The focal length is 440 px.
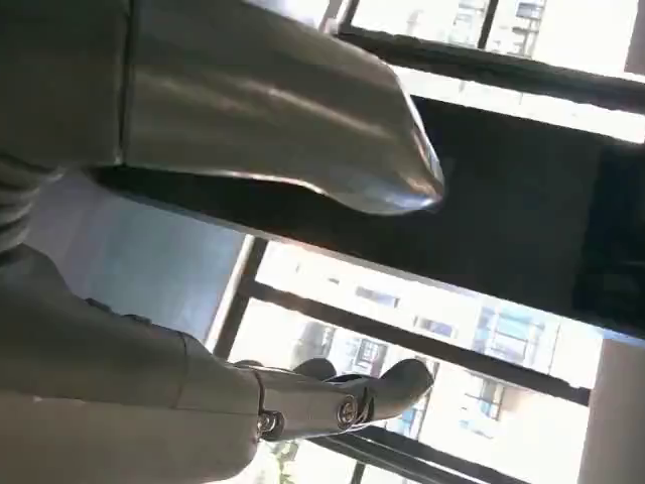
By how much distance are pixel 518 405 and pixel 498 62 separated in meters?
2.04

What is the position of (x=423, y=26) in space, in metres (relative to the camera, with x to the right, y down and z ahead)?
(0.673, -1.432, 2.895)

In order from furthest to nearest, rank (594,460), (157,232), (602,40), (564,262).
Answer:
(602,40) → (594,460) → (157,232) → (564,262)

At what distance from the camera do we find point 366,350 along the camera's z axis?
98.02 inches

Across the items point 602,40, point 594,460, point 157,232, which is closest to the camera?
point 157,232

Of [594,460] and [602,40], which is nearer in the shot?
[594,460]

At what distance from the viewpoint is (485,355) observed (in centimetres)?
237.7

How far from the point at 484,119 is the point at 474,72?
2.78m

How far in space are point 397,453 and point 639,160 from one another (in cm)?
224.4

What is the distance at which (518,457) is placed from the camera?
222.6cm

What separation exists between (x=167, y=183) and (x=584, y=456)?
220.7cm

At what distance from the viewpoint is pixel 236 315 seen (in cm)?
253.3

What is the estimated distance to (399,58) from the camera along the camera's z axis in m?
2.92

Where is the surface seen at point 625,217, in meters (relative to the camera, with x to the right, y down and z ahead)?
(0.220, -0.018, 0.315)

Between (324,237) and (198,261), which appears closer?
(324,237)

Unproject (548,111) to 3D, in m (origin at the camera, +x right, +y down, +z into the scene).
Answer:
(1.396, -0.806, 2.681)

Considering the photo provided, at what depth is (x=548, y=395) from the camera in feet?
7.43

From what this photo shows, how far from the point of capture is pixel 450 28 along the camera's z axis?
2.85m

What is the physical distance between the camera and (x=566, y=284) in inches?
12.28

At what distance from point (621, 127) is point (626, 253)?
2.81 m

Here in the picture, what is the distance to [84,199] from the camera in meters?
0.38

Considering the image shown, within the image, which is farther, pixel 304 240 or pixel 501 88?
pixel 501 88

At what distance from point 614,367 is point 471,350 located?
670mm
